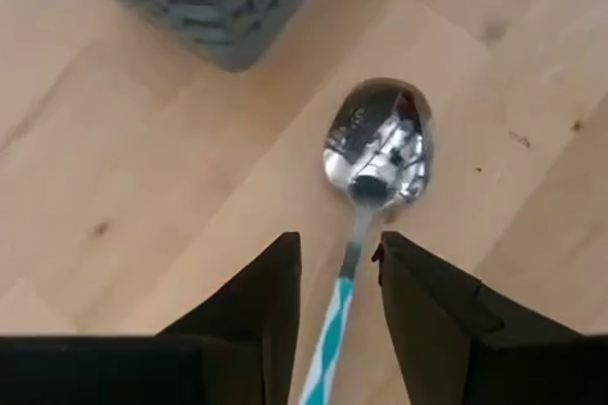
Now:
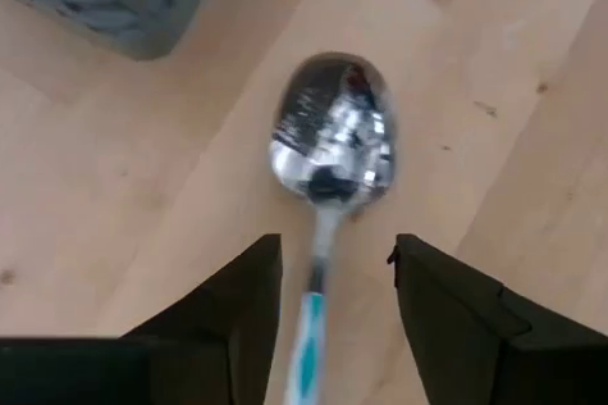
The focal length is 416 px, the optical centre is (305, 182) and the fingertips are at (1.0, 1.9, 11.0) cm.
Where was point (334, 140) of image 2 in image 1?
[379, 152]
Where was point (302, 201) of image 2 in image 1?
[345, 200]
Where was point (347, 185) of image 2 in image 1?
[386, 191]
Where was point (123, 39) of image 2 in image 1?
[217, 52]
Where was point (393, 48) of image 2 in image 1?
[441, 79]
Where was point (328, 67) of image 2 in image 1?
[381, 91]
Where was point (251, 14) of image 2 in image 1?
[322, 42]
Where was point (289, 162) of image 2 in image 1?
[338, 166]
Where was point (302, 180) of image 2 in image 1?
[347, 182]
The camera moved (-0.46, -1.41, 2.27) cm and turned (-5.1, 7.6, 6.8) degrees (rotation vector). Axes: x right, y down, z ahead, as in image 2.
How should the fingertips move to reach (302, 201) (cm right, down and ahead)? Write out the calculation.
Match in image 1: (345, 200)
Lens distortion: small
Corrected for the turn = (345, 200) rotated by (5.1, -7.6, -6.8) degrees = (289, 161)
Shift in y = 161 - 201 = -40 px
Pixels from centre = 161 - 182 = -21 px
Depth = (focal length * move down - pixels from centre * move ahead) / shift = (416 * (-1.41) - (-21) * 2.27) / (-40) = (-586.56 - (-47.67)) / (-40) = -538.89 / (-40) = 13.5 cm
Right of the camera = (x - centre x) * depth / focal length = (302 - 305) * 13.5 / 416 = -0.1 cm
Down from the camera = (y - centre y) * depth / focal length = (201 - 182) * 13.5 / 416 = 0.6 cm
From the fingertips = (right, down, depth) - fingertips = (-0.1, 0.6, 13.5) - (1.0, 1.9, 11.0) = (-1.1, -1.3, 2.5) cm
Between the fingers? no
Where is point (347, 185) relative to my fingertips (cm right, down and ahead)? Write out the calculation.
Match in image 1: (386, 191)
Lens distortion: small
Corrected for the turn = (386, 191) rotated by (5.1, -7.6, -6.8) degrees = (328, 148)
Shift in y = 148 - 185 = -37 px
Pixels from centre = 148 - 182 = -34 px
Depth = (focal length * move down - pixels from centre * move ahead) / shift = (416 * (-1.41) - (-34) * 2.27) / (-37) = (-586.56 - (-77.18)) / (-37) = -509.38 / (-37) = 13.8 cm
Right of the camera = (x - centre x) * depth / focal length = (347 - 305) * 13.8 / 416 = 1.4 cm
Down from the camera = (y - centre y) * depth / focal length = (185 - 182) * 13.8 / 416 = 0.1 cm
From the fingertips = (right, down, depth) - fingertips = (1.4, 0.1, 13.8) - (1.0, 1.9, 11.0) = (0.4, -1.8, 2.8) cm
Between the fingers? no
